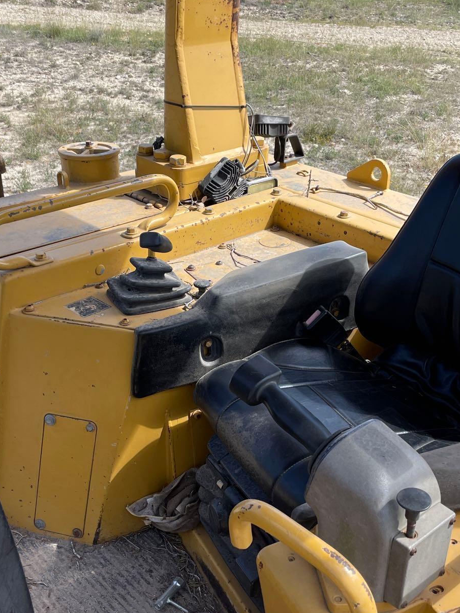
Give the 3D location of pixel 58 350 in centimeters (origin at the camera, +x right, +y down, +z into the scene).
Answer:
(-57, 15, 248)

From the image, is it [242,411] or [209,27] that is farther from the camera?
[209,27]

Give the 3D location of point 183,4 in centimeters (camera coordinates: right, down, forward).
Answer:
(-19, -123, 313)

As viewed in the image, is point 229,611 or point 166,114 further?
point 166,114

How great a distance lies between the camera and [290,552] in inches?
67.0

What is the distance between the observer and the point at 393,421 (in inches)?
91.8

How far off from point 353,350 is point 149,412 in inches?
34.6

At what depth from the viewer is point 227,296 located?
8.26ft

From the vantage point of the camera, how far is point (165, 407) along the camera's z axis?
8.52 feet

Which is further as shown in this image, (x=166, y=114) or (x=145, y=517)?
(x=166, y=114)

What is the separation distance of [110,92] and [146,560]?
24.5ft

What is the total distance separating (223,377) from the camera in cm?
250

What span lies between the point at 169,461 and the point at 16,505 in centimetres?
58

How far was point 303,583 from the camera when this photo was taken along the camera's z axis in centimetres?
161

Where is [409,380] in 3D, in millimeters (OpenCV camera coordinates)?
(628, 259, 2634)

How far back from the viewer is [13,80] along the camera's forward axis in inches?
381

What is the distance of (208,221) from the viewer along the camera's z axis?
3093mm

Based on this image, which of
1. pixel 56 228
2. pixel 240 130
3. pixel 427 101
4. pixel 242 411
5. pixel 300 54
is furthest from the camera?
pixel 300 54

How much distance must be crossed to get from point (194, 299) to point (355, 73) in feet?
28.1

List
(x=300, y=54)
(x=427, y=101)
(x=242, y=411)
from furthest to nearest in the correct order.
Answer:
1. (x=300, y=54)
2. (x=427, y=101)
3. (x=242, y=411)

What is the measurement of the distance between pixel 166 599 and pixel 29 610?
1.20 metres

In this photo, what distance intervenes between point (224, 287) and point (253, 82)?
24.8ft

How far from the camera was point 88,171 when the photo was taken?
337cm
